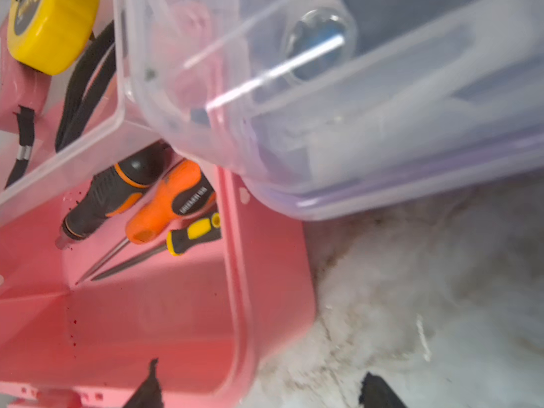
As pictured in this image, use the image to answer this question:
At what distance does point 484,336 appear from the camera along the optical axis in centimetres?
13.6

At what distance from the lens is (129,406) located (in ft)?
0.257

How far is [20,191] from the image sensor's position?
0.514 feet

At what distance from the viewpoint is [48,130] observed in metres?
0.196

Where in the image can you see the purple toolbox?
(463,64)

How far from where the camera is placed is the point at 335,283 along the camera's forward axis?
17.1cm

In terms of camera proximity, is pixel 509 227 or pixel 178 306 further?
pixel 178 306

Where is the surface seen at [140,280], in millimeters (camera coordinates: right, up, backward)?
(-102, -55, -254)

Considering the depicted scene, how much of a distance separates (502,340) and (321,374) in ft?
0.269

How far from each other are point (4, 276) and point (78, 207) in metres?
0.083

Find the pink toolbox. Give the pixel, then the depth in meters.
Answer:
(155, 322), 0.241 meters

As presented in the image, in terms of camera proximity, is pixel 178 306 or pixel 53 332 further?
pixel 53 332

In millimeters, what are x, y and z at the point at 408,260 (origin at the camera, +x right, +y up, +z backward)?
(62, -24, -154)

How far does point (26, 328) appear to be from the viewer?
0.906 ft

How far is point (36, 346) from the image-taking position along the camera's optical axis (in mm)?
274

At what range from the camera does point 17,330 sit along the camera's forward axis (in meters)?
0.270

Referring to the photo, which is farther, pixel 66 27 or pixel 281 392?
pixel 281 392

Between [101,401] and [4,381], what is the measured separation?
110mm

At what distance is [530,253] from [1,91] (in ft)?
0.868
